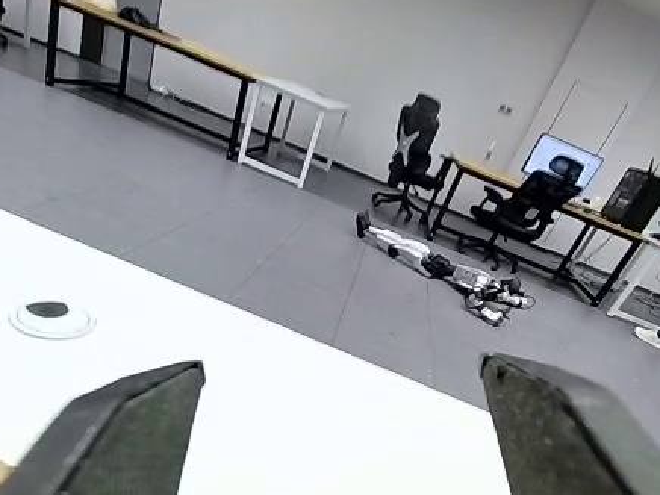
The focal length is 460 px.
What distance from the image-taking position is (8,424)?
27.3 centimetres

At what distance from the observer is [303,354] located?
42.3 cm

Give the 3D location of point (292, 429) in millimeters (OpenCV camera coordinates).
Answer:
(-29, 138, 336)

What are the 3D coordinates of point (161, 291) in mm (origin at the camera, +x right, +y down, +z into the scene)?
(-161, 43, 448)

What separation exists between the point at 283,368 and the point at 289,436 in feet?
0.25

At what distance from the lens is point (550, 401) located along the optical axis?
2.63 inches

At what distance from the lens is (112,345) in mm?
362

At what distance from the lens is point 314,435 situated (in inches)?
13.25

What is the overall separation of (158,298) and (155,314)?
2.6 centimetres

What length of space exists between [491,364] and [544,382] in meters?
0.02

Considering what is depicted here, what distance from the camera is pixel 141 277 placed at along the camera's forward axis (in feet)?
1.51

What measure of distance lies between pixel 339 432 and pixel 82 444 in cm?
31.4

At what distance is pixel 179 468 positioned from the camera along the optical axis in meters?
0.09

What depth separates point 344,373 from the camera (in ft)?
1.36

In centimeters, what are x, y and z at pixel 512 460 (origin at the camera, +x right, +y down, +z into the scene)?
(3.4, 3.9, 7.9)

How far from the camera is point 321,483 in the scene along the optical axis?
0.30 metres
